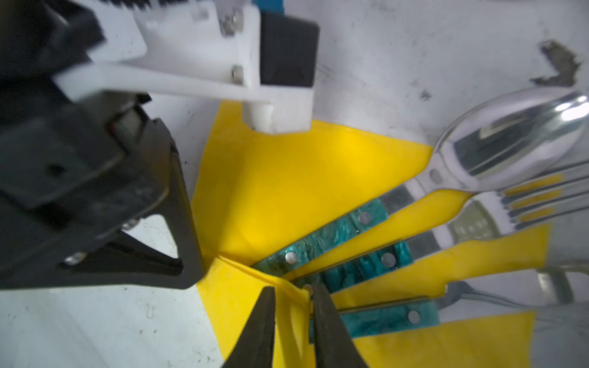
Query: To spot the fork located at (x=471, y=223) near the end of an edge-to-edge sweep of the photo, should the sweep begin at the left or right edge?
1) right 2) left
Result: 2
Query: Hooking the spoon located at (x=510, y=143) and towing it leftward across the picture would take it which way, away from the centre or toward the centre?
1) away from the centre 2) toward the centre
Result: 2
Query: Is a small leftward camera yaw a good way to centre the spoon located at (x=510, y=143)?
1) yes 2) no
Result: 2
